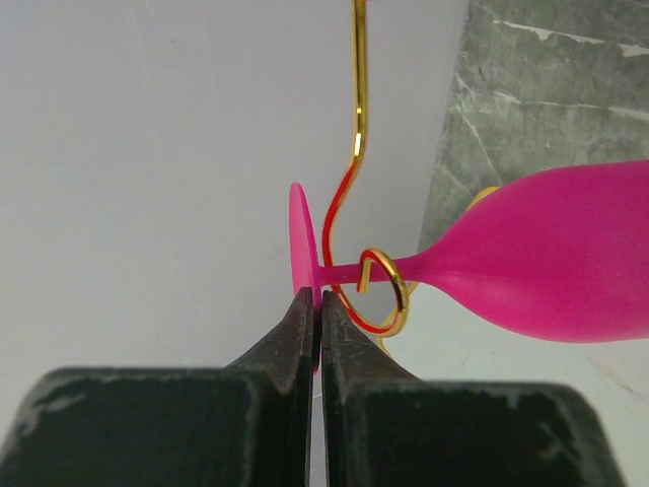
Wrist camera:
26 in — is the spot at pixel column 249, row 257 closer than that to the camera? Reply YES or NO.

YES

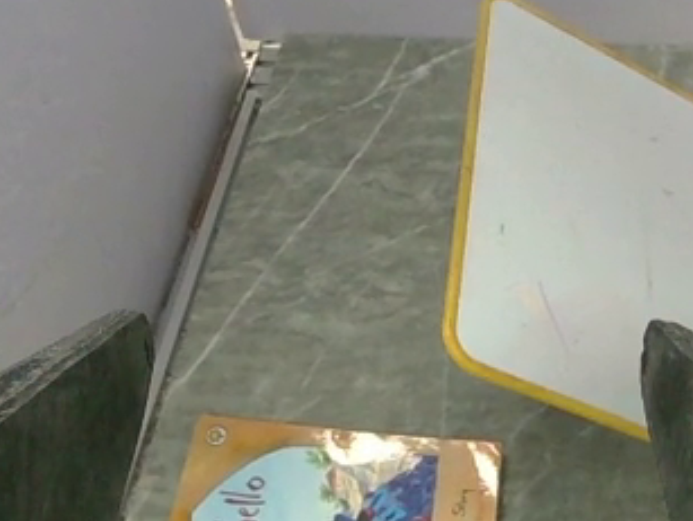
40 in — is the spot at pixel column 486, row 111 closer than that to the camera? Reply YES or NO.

YES

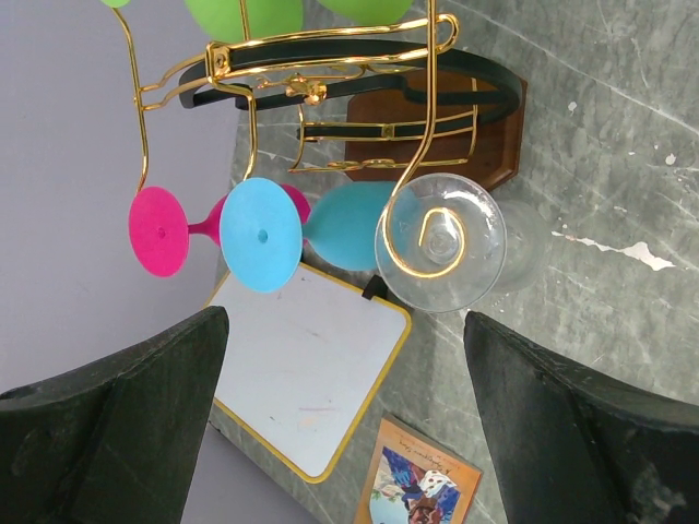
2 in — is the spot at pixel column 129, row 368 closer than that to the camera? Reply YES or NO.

NO

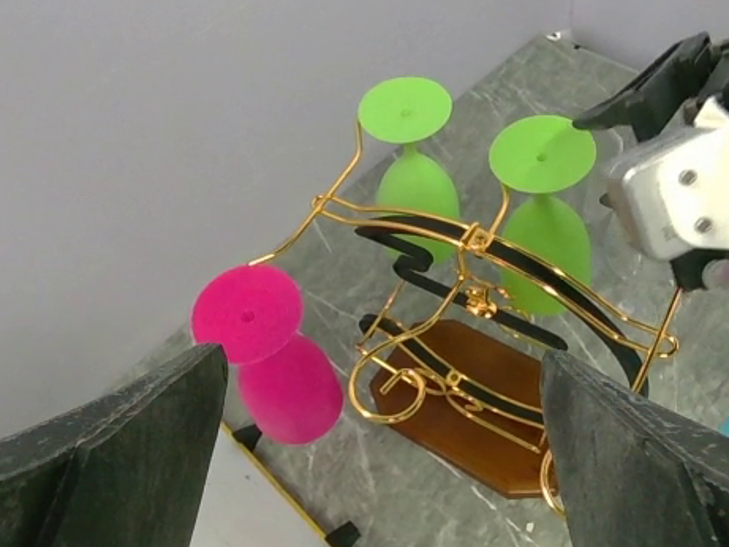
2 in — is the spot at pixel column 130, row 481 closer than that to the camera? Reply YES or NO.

NO

